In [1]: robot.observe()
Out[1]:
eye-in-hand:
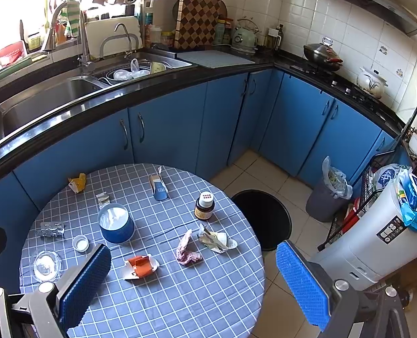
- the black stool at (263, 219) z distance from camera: 730mm
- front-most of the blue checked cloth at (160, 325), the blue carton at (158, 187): the blue checked cloth
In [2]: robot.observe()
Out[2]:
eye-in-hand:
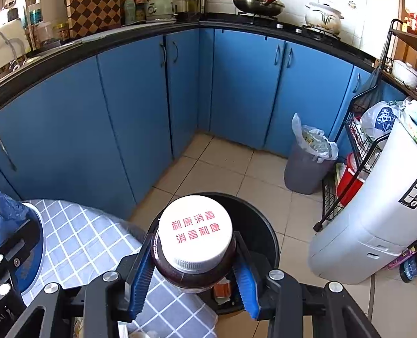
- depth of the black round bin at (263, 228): 351mm
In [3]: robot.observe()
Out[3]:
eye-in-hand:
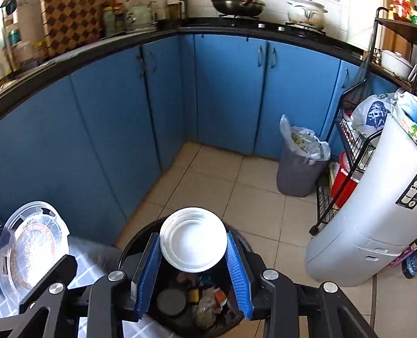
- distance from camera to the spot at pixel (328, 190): 951mm
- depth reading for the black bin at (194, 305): 406mm
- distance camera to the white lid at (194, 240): 116mm
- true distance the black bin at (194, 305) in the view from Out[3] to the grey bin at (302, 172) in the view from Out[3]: 801mm
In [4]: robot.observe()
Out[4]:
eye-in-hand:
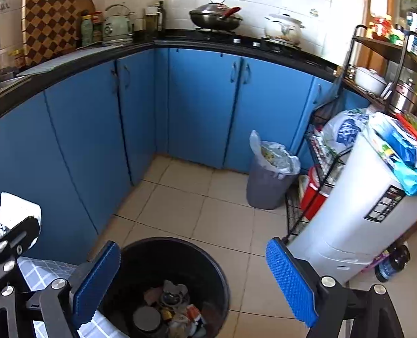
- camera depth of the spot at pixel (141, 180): 1208mm
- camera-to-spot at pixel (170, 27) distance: 1287mm
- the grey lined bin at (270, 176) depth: 978mm
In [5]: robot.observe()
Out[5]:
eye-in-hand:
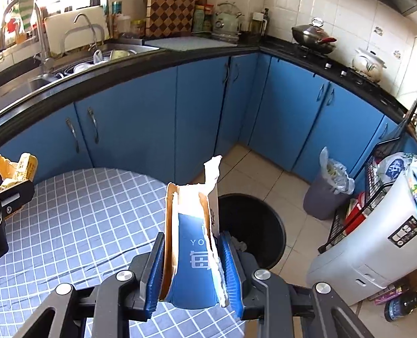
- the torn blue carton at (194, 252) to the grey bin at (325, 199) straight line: 1190mm
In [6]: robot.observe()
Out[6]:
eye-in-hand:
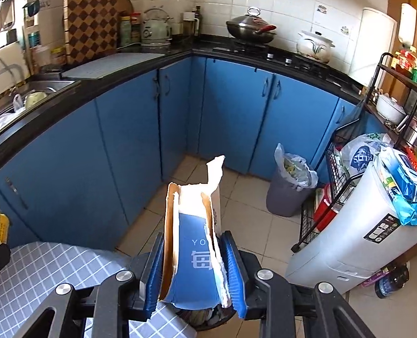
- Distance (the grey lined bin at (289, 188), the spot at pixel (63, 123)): 1046mm
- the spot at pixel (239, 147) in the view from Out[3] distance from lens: 1287mm
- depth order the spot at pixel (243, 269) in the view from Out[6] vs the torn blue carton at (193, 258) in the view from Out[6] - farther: the torn blue carton at (193, 258) in the view from Out[6]
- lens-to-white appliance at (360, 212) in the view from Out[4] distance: 446mm
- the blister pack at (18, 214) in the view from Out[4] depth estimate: 118mm
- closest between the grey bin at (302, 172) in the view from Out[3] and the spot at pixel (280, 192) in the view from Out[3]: the grey bin at (302, 172) in the view from Out[3]
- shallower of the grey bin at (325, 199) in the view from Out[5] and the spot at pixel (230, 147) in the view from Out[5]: the grey bin at (325, 199) in the view from Out[5]
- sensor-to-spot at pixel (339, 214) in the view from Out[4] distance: 526mm
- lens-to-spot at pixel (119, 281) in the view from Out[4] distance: 343mm
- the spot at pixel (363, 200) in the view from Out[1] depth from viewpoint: 856mm
